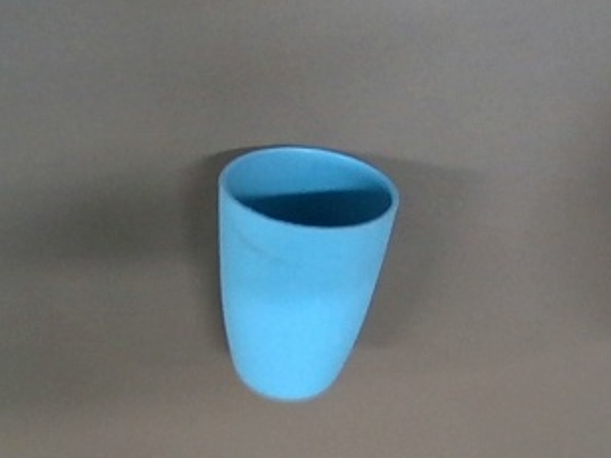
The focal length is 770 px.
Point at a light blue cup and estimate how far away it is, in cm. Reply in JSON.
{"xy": [286, 246], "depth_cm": 31.4}
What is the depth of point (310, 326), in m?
0.340
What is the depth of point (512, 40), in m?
0.336
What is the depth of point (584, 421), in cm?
44.4
